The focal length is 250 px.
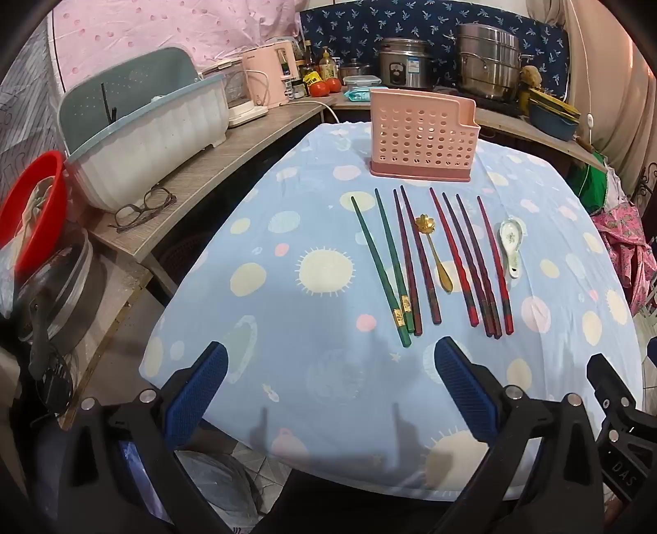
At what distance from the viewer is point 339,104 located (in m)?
0.764

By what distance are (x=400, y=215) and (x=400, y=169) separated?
0.110 meters

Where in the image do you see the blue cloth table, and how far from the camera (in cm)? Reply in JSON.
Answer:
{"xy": [288, 230], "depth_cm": 34.0}

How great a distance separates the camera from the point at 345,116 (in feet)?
2.615

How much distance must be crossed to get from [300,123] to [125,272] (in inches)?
22.54

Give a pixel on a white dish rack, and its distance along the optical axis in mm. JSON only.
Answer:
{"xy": [152, 136], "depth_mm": 339}

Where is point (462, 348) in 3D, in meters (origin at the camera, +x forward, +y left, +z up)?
(0.207, -0.127, -0.078)

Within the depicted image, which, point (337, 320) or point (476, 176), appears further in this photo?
point (476, 176)

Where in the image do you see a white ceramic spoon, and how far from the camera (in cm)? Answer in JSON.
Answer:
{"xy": [510, 247], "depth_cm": 27.9}

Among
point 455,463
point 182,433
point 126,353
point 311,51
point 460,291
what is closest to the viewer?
point 182,433

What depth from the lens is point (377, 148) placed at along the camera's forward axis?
37.6cm

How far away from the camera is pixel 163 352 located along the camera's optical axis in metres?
0.240

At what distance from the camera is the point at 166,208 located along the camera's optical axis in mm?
352

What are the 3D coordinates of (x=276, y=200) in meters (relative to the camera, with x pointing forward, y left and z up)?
(0.392, 0.085, 0.106)

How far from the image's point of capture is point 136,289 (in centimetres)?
35.0

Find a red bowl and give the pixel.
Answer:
[33, 206]

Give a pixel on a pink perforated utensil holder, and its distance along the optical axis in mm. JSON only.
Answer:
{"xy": [423, 138], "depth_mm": 344}

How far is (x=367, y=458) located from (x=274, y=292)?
0.635 ft

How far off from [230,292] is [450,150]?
1.297ft

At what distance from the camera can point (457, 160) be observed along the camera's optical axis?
1.201 ft

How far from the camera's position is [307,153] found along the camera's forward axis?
496 millimetres

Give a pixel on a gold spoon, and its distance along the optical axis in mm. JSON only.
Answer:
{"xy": [435, 255], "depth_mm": 286}

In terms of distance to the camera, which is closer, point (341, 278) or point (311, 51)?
point (341, 278)
